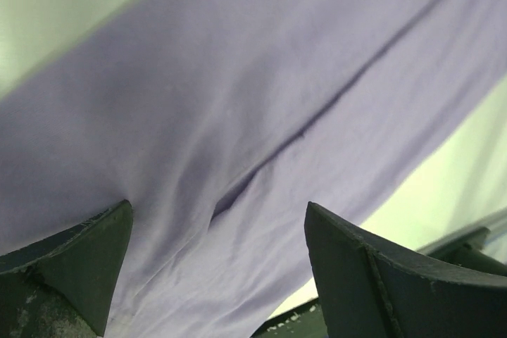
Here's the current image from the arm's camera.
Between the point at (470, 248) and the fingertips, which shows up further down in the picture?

the point at (470, 248)

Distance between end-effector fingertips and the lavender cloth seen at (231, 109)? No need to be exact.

53 mm

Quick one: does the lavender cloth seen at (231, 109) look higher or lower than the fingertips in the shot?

higher

